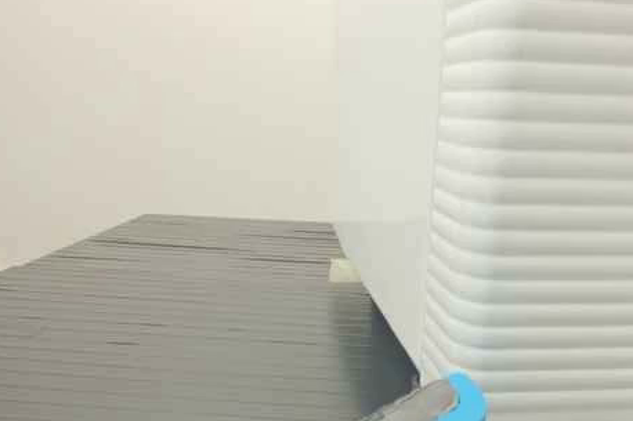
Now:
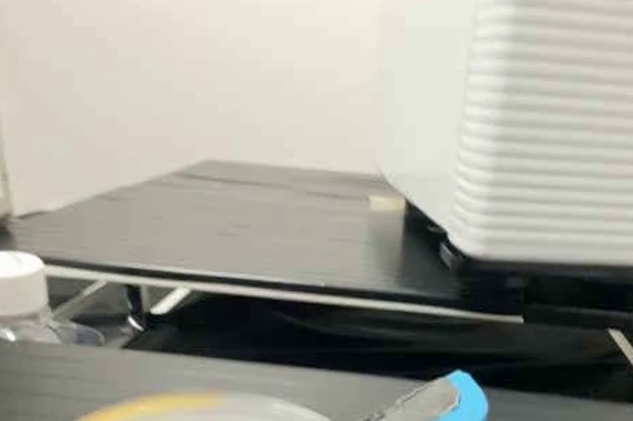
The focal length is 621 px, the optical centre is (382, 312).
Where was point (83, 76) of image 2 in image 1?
[3, 122]
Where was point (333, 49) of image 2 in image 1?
[288, 84]
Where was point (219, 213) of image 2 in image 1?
[130, 302]
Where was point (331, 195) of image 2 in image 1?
[283, 261]
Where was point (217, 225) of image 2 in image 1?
[120, 326]
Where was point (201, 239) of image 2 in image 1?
[86, 357]
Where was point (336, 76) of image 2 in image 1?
[293, 115]
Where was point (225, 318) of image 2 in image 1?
hidden
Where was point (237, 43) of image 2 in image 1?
[178, 80]
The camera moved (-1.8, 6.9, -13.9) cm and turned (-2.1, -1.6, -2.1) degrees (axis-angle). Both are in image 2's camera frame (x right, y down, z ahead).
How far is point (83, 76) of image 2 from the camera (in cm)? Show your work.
Same point in image 1: (3, 122)
Lens distortion: small
With the camera's turn undone = (3, 122) rotated by (2.1, 1.6, 2.1) degrees = (29, 87)
Shift in x = 29 - 83 = -54 px
Pixels from centre = 29 - 382 = -353 px
Depth = (focal length · move right - pixels from centre · move ahead) / shift = (621 · (-1.8) - (-353) · (-13.9)) / (-54) = (-1117.8 - 4906.7) / (-54) = -6024.5 / (-54) = 111.6 cm
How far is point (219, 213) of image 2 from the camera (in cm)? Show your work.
Same point in image 1: (130, 302)
Lens distortion: small
With the camera's turn undone = (130, 302) rotated by (2.1, 1.6, 2.1) degrees = (151, 271)
Shift in x = 151 - 219 = -68 px
Pixels from centre = 151 - 382 = -231 px
Depth = (focal length · move right - pixels from centre · move ahead) / shift = (621 · (-1.8) - (-231) · (-13.9)) / (-68) = (-1117.8 - 3210.9) / (-68) = -4328.7 / (-68) = 63.7 cm
